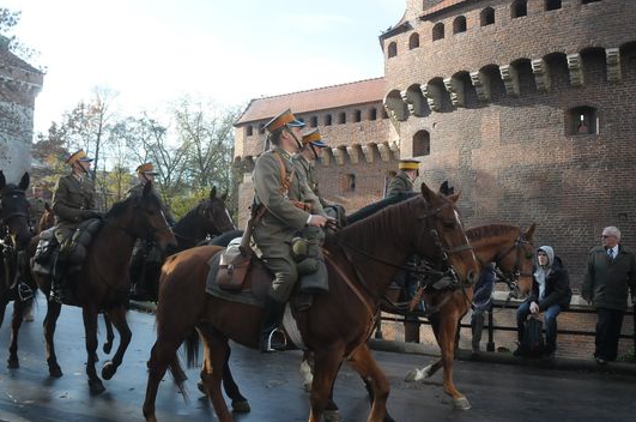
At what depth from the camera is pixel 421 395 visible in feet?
23.7

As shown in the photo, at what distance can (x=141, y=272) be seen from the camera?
900cm

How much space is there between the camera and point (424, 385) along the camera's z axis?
7779 mm

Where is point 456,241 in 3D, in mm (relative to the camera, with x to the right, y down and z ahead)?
(1116, 245, 4708)

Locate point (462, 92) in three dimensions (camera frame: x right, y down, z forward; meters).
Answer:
(5.40, -4.40, 21.73)

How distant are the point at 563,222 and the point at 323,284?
54.4 ft

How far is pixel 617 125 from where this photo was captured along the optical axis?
1860 cm

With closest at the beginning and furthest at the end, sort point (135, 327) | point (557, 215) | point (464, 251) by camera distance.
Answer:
point (464, 251), point (135, 327), point (557, 215)

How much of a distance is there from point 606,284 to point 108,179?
3985 centimetres

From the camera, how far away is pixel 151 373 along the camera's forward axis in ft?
17.8

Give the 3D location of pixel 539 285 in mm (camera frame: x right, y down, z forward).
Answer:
(3645, 1230, 9668)

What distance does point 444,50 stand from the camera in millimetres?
21904

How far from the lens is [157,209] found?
24.4 feet

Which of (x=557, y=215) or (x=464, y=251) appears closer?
(x=464, y=251)

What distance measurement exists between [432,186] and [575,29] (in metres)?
7.21

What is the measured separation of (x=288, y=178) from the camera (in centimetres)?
492

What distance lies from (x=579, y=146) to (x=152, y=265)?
50.4ft

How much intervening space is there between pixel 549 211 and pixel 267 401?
49.9 ft

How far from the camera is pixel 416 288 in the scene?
23.0 feet

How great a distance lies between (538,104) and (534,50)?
1.82m

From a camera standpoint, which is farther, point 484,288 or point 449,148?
point 449,148

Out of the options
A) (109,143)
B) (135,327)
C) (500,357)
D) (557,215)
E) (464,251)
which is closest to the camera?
(464,251)

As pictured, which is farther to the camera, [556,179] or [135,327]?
[556,179]
